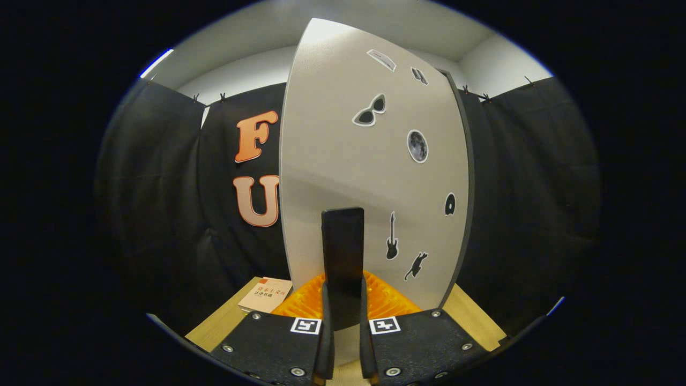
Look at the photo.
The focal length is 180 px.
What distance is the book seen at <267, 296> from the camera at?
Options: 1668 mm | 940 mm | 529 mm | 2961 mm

529 mm

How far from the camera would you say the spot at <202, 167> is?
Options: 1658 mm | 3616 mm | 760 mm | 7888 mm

760 mm

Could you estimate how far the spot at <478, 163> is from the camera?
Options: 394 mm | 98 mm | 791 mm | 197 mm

791 mm

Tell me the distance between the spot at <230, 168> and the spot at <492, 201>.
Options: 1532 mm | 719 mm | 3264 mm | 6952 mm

1532 mm

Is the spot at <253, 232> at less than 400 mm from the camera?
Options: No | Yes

No

